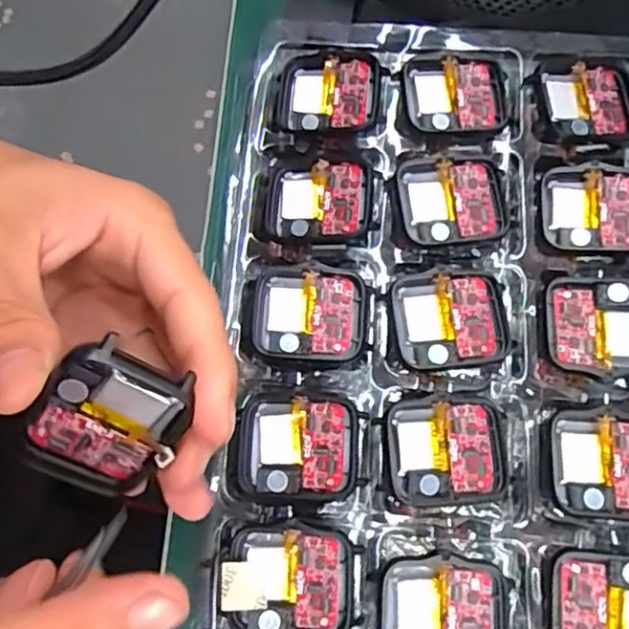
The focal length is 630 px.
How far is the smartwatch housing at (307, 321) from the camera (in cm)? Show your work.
Edge pixels: (250, 315), (365, 315)
True size: about 4.5 cm
Size in pixels = 365 - 250 = 115 px
Distance from the camera = focal length * true size / size in pixels = 630 * 4.5 / 115 = 24.7 cm
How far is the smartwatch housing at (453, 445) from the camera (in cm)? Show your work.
Edge pixels: (387, 452), (503, 452)
True size: about 4.1 cm
Size in pixels = 503 - 387 = 116 px
Distance from the camera = focal length * true size / size in pixels = 630 * 4.1 / 116 = 22.3 cm
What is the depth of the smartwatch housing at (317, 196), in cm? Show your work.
Edge pixels: (266, 202), (370, 202)
True size: about 4.3 cm
Size in pixels = 370 - 266 = 104 px
Distance from the camera = focal length * true size / size in pixels = 630 * 4.3 / 104 = 26.0 cm
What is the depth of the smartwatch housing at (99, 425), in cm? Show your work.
Edge pixels: (116, 334), (46, 474)
True size: about 4.1 cm
Size in pixels = sqrt((116 - 46)^2 + (474 - 334)^2) = 157 px
Distance from the camera = focal length * true size / size in pixels = 630 * 4.1 / 157 = 16.5 cm
